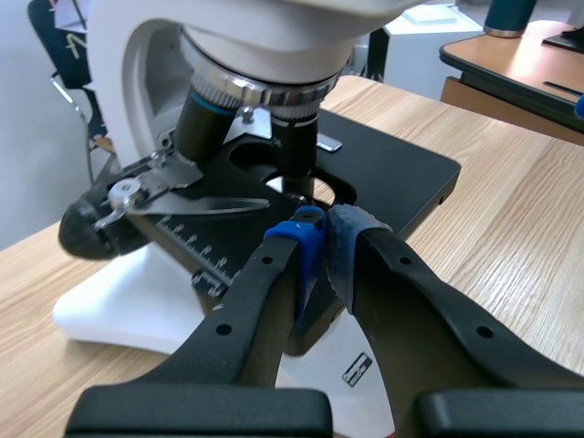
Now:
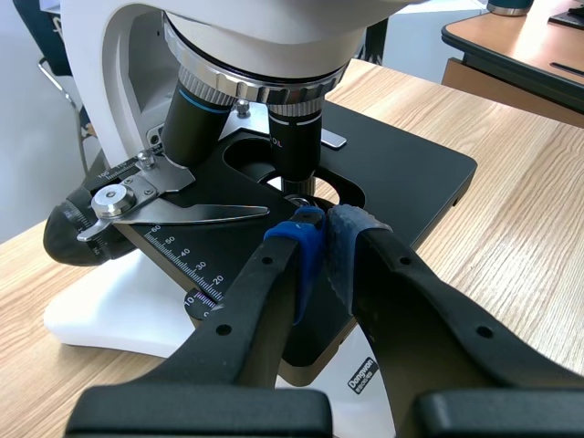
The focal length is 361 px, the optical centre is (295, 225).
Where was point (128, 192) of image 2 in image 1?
[142, 186]
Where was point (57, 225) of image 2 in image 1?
[73, 220]
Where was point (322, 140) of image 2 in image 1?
[319, 142]
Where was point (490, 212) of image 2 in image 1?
[484, 221]
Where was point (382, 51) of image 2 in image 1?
[383, 70]
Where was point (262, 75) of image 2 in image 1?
[264, 80]
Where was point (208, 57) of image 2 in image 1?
[218, 64]
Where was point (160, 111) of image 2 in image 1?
[171, 117]
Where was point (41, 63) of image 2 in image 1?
[53, 77]
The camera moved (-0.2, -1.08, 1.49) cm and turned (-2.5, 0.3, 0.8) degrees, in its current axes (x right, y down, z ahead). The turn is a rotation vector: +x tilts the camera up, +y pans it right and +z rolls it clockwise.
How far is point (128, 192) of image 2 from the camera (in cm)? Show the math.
In image 1: (142, 186)
Lens distortion: small
With the camera's turn undone = (142, 186) rotated by (2.5, -0.3, -0.8) degrees = (138, 172)
Shift in y = 172 - 192 = -20 px
Pixels from centre = 172 - 225 = -53 px
Depth = (focal length × move down - pixels from centre × move ahead) / shift = (361 × (-1.08) - (-53) × 1.49) / (-20) = (-389.88 - (-78.97)) / (-20) = -310.91 / (-20) = 15.5 cm
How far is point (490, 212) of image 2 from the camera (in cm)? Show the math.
In image 1: (484, 221)
Lens distortion: small
With the camera's turn undone = (484, 221) rotated by (2.5, -0.3, -0.8) degrees = (482, 203)
Shift in y = 203 - 212 = -9 px, too small to triangulate
Estimated depth ≈ 41.1 cm
